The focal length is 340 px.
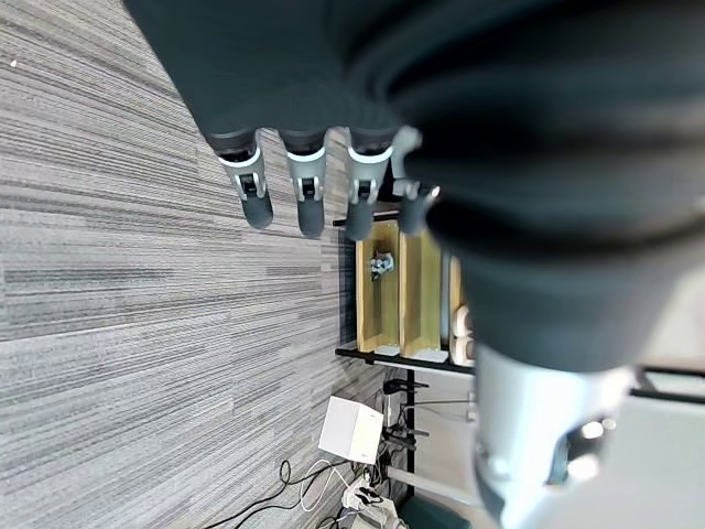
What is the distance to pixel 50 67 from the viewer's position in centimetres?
53.4

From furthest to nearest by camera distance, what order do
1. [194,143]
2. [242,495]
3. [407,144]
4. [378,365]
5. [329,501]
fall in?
[378,365] → [329,501] → [242,495] → [194,143] → [407,144]

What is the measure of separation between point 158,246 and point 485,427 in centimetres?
78.2

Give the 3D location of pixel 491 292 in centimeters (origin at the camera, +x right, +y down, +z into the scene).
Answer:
(2.3, 0.1, 6.0)

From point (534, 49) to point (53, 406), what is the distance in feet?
2.53

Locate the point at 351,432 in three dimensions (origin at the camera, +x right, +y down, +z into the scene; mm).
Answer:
(-36, 531, 1238)

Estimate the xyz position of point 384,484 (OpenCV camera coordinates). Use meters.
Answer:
(0.121, 1.048, 1.812)

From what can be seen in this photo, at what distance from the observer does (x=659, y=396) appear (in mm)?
917

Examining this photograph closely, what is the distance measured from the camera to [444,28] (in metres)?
0.05

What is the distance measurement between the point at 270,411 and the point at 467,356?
671 mm

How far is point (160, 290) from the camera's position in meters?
0.72

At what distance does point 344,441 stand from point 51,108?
1175mm

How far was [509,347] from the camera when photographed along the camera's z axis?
0.204 feet

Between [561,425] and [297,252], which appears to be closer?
[561,425]

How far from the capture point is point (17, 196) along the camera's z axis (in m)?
0.51

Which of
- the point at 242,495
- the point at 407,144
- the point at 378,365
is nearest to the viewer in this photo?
the point at 407,144

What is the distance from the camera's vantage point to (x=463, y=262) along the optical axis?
6.5 centimetres

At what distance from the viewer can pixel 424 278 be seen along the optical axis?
4.516 ft

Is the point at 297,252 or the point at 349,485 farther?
the point at 349,485

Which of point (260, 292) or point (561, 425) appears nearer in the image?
point (561, 425)

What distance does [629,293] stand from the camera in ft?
0.17

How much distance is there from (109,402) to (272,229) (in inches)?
22.55

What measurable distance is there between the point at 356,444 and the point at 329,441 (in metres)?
0.10
